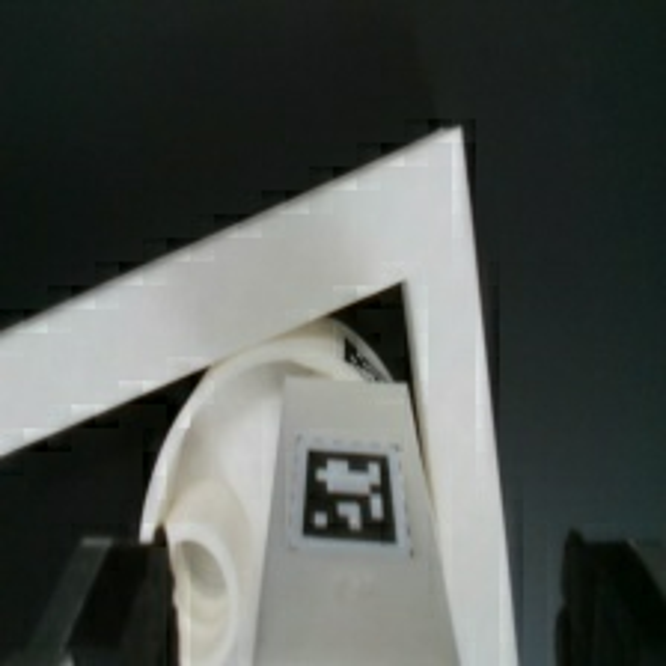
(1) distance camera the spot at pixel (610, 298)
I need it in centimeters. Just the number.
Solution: 17.2
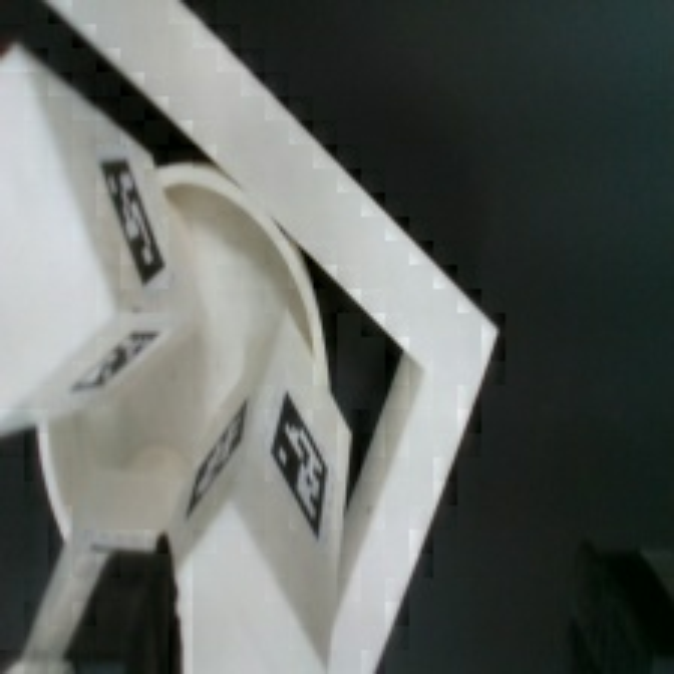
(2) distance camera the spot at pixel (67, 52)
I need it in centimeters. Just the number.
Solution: 17.8
